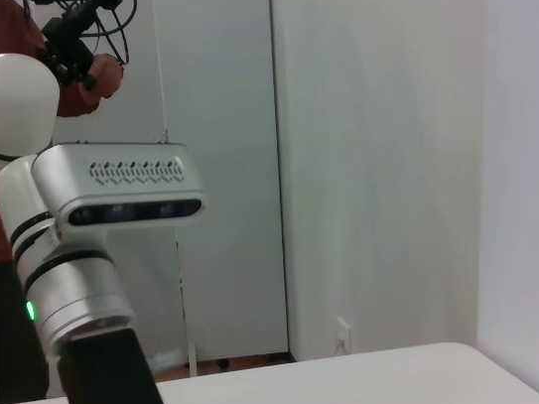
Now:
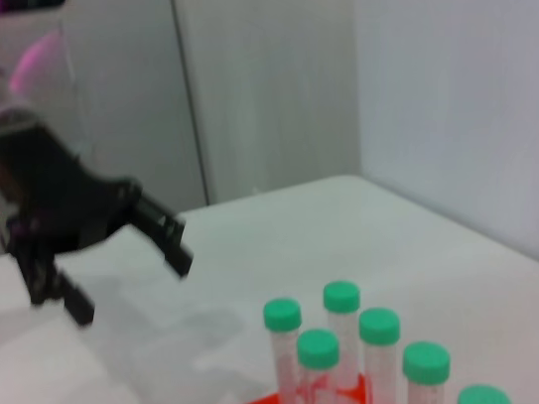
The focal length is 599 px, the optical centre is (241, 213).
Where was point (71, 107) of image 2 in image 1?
hidden
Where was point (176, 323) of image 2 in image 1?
out of view
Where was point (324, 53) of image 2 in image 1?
[432, 191]
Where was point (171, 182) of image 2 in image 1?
[252, 294]
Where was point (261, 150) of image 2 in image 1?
[352, 278]
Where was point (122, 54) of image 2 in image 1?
[220, 164]
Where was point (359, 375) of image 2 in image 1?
out of view
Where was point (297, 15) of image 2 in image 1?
[404, 149]
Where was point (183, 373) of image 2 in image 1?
out of view
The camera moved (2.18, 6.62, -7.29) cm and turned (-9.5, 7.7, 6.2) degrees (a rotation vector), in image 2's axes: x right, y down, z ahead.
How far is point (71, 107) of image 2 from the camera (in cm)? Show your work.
Match in image 1: hidden, so can't triangulate
Depth by eye ≈ 220.5 cm
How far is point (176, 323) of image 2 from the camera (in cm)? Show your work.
Match in image 1: out of view, so can't triangulate
Depth by eye ≈ 56.8 cm
